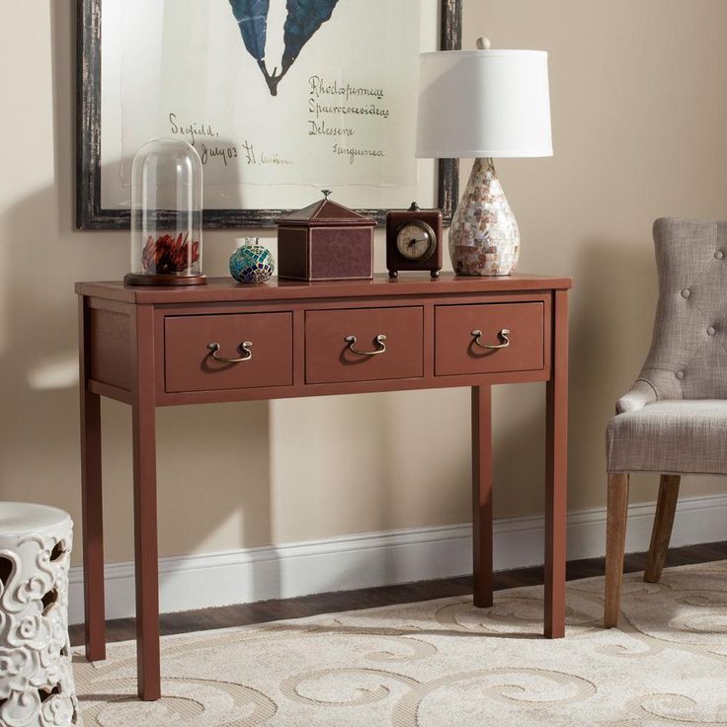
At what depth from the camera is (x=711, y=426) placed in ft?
8.83

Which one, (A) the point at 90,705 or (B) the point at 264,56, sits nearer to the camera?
(A) the point at 90,705

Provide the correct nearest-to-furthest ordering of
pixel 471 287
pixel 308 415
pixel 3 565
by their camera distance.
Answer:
1. pixel 3 565
2. pixel 471 287
3. pixel 308 415

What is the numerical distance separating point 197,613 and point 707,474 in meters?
1.27

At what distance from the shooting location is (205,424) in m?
2.91

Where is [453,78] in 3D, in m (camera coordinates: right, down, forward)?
(0.20, -0.64, 2.64)

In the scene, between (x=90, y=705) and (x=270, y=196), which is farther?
(x=270, y=196)

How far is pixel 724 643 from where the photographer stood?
266 centimetres

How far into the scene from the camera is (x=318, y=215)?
2.52 metres

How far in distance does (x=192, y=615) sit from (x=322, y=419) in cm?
59

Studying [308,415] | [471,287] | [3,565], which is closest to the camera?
[3,565]

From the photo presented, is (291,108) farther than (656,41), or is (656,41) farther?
(656,41)

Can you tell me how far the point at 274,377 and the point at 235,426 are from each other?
59cm

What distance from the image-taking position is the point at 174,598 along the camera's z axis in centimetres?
290

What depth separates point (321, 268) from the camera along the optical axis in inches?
99.0

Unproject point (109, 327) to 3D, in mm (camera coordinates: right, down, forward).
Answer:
(-527, -75, 2438)

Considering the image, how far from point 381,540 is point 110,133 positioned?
4.16ft

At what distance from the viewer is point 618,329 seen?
3.42m

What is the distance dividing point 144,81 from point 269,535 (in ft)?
3.82

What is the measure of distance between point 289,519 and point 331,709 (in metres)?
0.82

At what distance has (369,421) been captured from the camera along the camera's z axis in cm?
312

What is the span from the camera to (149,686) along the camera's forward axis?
7.63 feet

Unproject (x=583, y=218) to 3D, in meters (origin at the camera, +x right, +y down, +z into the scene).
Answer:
(0.62, -0.41, 3.33)
